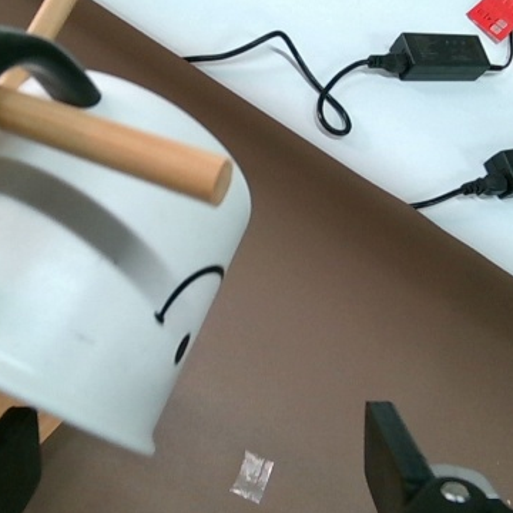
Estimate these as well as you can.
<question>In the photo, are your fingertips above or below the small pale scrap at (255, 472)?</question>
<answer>The fingertips appear above the small pale scrap at (255, 472) in the photo.</answer>
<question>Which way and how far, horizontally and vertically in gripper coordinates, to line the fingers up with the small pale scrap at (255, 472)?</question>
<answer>The gripper should go 2.2cm to the right and 14.7cm down.</answer>
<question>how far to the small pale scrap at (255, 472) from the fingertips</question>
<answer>I estimate 26.5cm.</answer>
